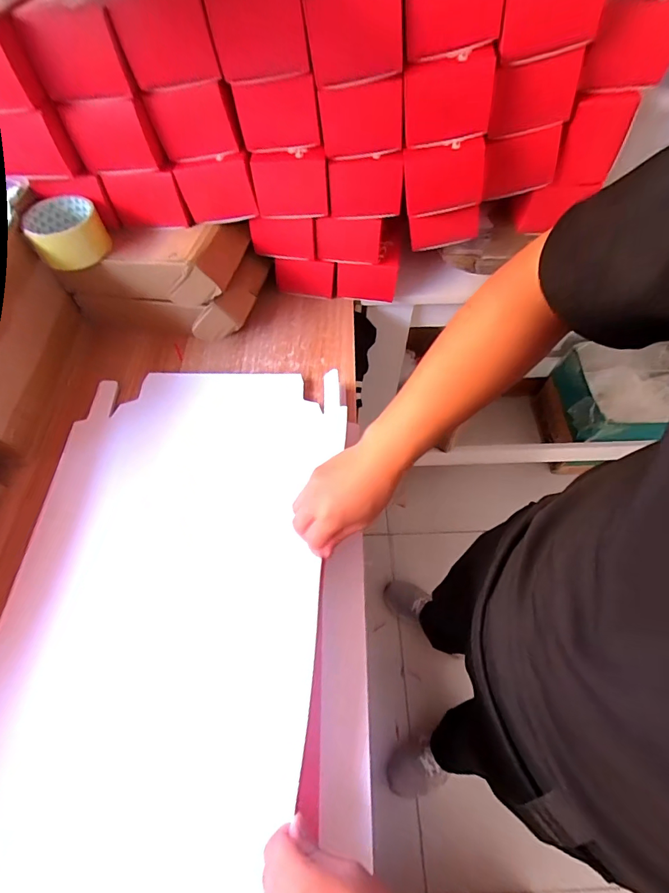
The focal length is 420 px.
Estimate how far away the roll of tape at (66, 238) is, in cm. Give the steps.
Edge pixels: (48, 198), (84, 269)
Physical span ~ 9.9 cm
Span in the image = sqrt((84 - 48)**2 + (269 - 198)**2) = 80 px
Depth = focal length * physical span / span in the image = 420 * 9.9 / 80 = 52.0 cm
